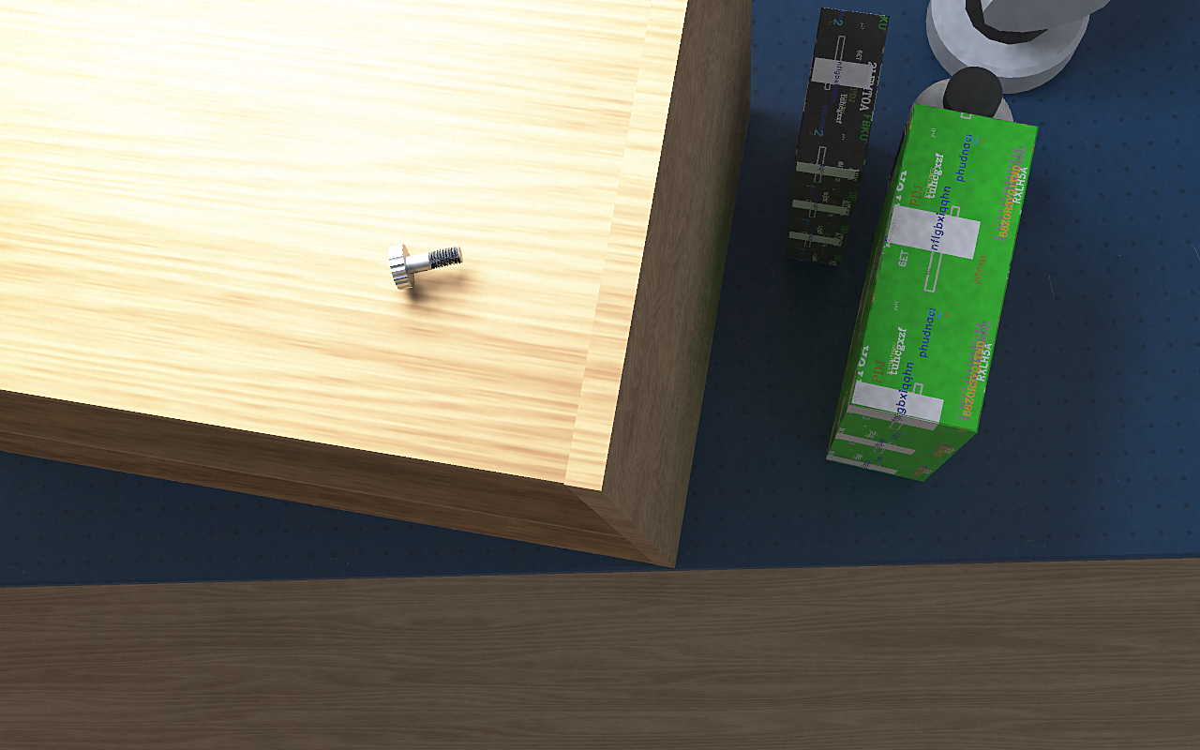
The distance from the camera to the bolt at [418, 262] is 17.5 inches.
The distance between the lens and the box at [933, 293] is 27.1 inches.
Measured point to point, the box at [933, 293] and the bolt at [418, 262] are 13.0 inches apart.
